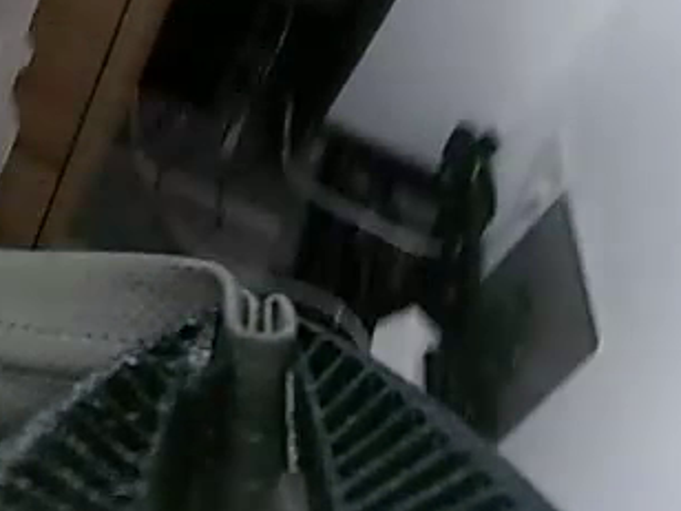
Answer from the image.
camera to the spot at (662,175) distance pls
Report lengths in metres.
0.94 meters
Find the depth of the spot at (352,248). Report lengths in metres.
1.34 meters
camera distance: the spot at (657,315) less than the spot at (522,71)? (yes/no)
yes
Does the camera see the spot at (443,434) at a greater distance than the spot at (476,109)? (yes/no)
no
